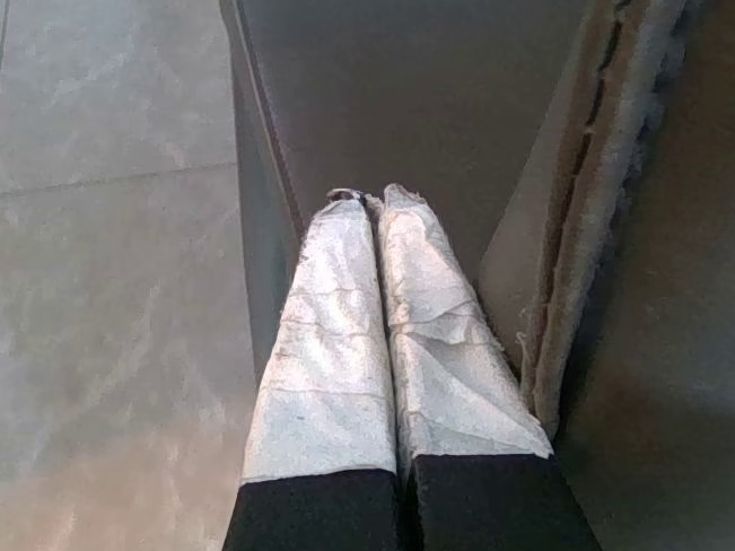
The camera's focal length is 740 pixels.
(1) Say whether the spot at pixel 689,503 sits closer to the lens than the spot at pixel 140,519 does.
Solution: yes
(2) Give the 3D distance separating the spot at pixel 28,399 and the spot at pixel 140,519. [cm] No need to be exact. Leave out the unit.
Solution: 22
(3) what is the distance from camera to the spot at pixel 62,173 minus the distance to the spot at pixel 145,314
[cm] No need to be exact. Leave out the unit.
Solution: 15
(4) Figure out whether the spot at pixel 171,122 or the spot at pixel 28,399 is nearer the camera.
Solution: spot at pixel 28,399
(5) Estimate the distance that separates the spot at pixel 62,173 and the spot at pixel 689,503. [cm] No need to be exact. Leave out the unit.
Solution: 112
